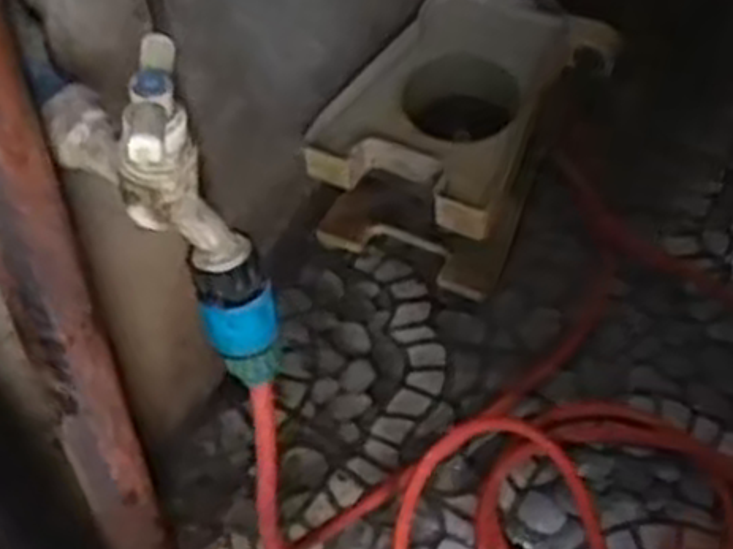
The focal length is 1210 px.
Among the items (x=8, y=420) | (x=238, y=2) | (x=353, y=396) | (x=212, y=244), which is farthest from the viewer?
(x=353, y=396)

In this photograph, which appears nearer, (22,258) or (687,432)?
(22,258)

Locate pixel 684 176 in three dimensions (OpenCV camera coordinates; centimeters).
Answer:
(27.9, -8.6, 105.6)

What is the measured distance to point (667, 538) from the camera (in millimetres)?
857

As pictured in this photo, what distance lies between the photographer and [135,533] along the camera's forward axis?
78.6 cm

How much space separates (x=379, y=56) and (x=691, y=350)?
0.353 meters

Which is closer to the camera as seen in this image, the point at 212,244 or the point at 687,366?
the point at 212,244

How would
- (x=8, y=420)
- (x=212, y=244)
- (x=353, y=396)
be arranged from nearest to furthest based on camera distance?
(x=212, y=244), (x=8, y=420), (x=353, y=396)

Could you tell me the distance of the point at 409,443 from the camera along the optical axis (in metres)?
0.921

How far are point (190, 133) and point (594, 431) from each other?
0.494 m

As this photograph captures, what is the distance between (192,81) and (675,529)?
46.1cm

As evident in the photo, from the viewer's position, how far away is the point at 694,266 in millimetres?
999

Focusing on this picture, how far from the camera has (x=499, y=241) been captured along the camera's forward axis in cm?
102.1

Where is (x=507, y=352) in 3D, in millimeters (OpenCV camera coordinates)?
(112, 62, 960)

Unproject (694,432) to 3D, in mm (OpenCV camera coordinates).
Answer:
(243, 117, 891)

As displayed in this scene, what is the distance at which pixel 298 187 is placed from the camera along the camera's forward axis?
99.0 cm

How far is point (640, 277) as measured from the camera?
1.001 m

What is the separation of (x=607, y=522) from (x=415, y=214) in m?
0.312

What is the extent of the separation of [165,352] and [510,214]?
35.7cm

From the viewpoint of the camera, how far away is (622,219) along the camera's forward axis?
3.406 ft

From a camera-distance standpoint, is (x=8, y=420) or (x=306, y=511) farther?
(x=306, y=511)

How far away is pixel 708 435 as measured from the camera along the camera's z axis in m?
0.890

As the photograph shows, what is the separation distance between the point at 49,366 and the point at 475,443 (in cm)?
35.9
